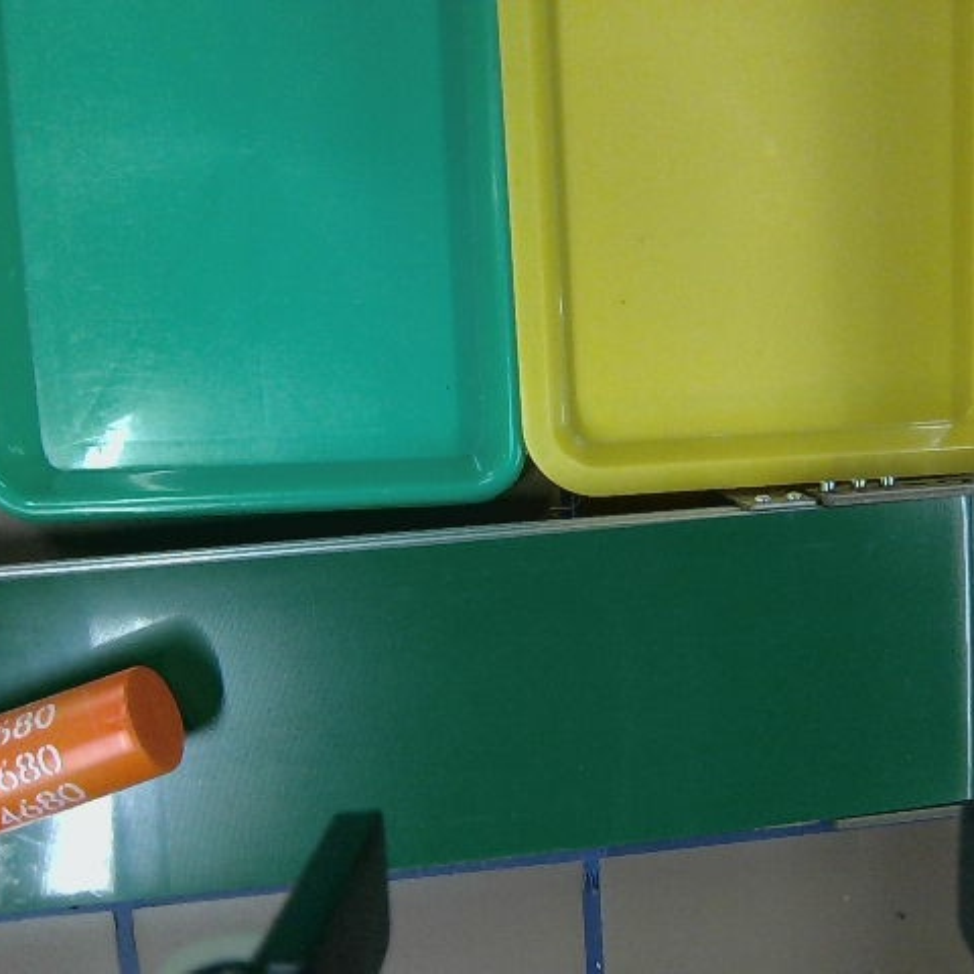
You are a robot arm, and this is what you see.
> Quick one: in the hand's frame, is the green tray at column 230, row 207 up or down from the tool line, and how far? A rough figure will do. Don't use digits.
Up one hundred fifty-seven millimetres
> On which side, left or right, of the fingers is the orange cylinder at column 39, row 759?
Left
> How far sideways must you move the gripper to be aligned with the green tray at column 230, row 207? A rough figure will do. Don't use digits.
Left one hundred eighty-five millimetres
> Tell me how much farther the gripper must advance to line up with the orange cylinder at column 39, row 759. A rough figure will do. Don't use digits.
Two hundred fourteen millimetres
